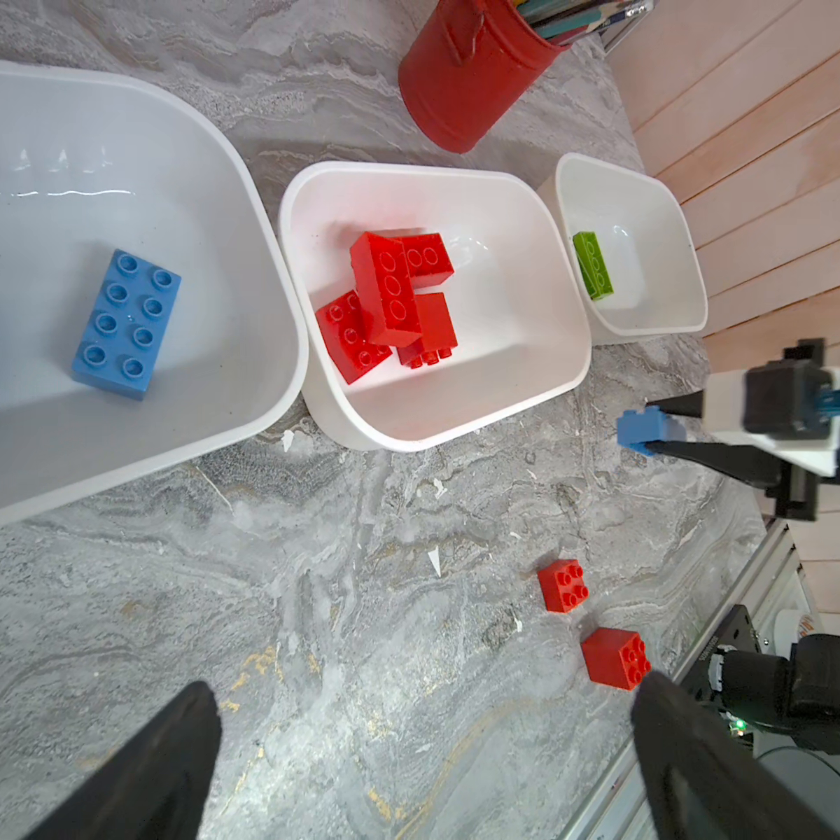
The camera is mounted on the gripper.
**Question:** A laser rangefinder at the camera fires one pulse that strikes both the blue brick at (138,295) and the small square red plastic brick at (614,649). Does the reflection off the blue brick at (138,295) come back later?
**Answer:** no

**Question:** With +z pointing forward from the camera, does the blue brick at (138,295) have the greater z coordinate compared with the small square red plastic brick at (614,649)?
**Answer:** no

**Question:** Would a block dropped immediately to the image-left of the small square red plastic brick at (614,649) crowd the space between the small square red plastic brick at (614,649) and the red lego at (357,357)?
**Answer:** yes

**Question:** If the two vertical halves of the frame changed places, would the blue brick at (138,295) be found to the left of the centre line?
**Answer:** no

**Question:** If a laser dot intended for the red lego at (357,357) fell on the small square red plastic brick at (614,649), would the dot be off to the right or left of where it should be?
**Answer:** right

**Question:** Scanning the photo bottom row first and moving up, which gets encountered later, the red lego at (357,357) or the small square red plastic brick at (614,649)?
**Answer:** the red lego

